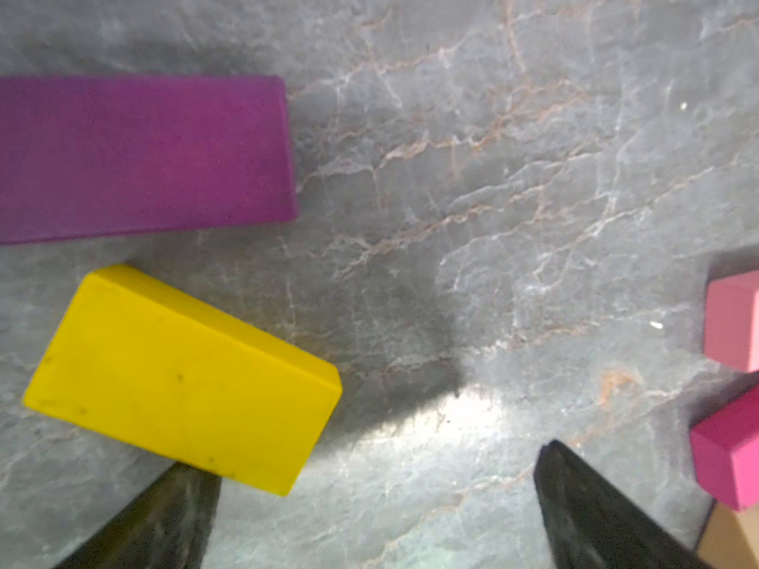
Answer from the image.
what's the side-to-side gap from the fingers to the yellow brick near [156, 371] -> 1.9 inches to the left
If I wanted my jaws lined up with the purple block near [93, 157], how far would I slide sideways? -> 2.2 inches to the left
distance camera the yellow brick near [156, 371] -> around 3.0 inches
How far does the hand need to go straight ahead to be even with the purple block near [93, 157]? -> around 0.3 inches
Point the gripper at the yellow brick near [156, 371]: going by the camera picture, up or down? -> up
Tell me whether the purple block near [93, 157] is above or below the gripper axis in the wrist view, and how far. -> 2.9 inches up
